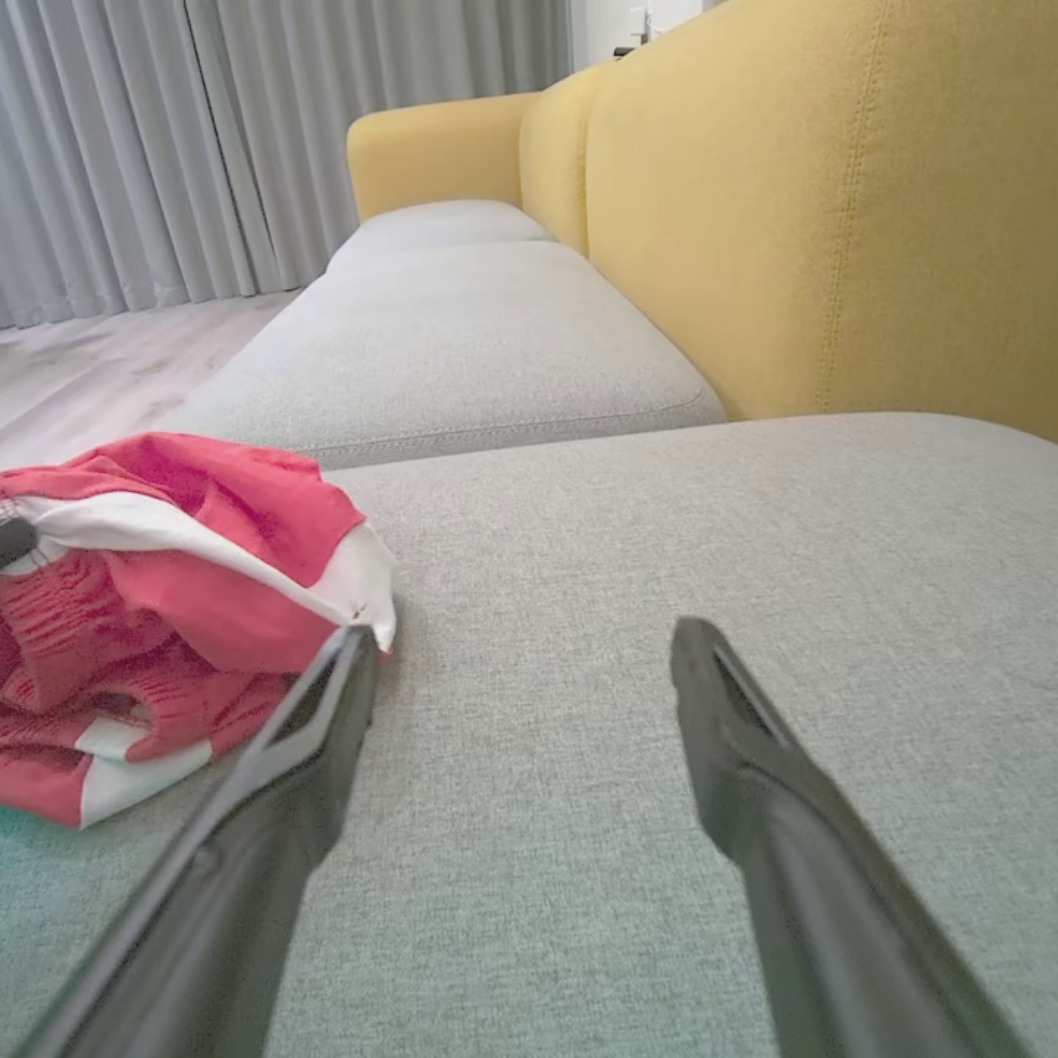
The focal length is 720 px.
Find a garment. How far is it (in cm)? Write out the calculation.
Position in the image: (91, 673)
Edges: (6, 472), (195, 770)
Apparent size = √((195 - 6)² + (770 - 472)²) = 353 px
Actual size ≈ 10.5 cm
Distance from the camera = focal length × actual size / apparent size = 720 × 10.5 / 353 = 21.4 cm
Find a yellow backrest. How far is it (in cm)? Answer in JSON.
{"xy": [888, 166], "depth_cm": 52.2}
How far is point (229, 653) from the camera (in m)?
0.218
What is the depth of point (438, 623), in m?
0.290
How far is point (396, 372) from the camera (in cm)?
69.7
